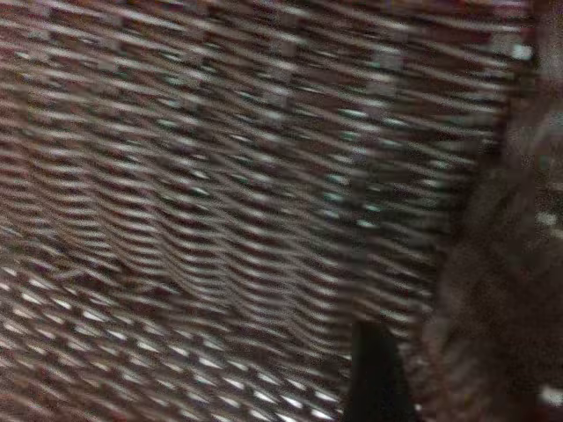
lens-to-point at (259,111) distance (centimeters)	15
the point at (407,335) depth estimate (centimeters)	16
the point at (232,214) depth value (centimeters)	16
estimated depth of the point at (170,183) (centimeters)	17
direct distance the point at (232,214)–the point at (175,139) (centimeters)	3
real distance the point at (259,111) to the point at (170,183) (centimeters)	4
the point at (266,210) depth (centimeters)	16
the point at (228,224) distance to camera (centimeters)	17
